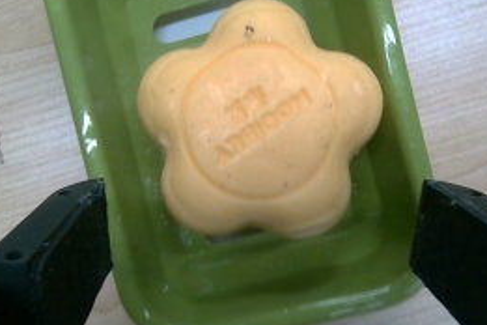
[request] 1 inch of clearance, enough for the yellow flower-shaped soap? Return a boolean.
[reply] false
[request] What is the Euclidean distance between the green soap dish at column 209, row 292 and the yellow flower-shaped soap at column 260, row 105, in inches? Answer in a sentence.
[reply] The estimated distance from the yellow flower-shaped soap at column 260, row 105 to the green soap dish at column 209, row 292 is 2.4 inches.
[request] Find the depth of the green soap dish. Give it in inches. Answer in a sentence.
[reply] The green soap dish has a depth from the camera of 5.0 inches.
